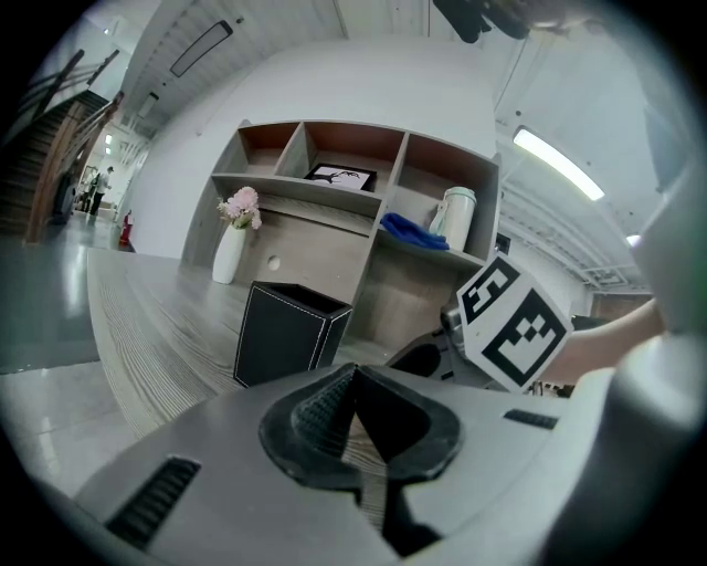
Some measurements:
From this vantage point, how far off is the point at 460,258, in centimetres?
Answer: 31.0
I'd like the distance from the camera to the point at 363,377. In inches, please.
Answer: 3.7
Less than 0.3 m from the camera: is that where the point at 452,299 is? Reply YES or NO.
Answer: NO.
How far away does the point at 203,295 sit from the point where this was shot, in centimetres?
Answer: 30.9
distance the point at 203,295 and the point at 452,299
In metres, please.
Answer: 0.619
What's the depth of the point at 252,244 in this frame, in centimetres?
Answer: 53.2
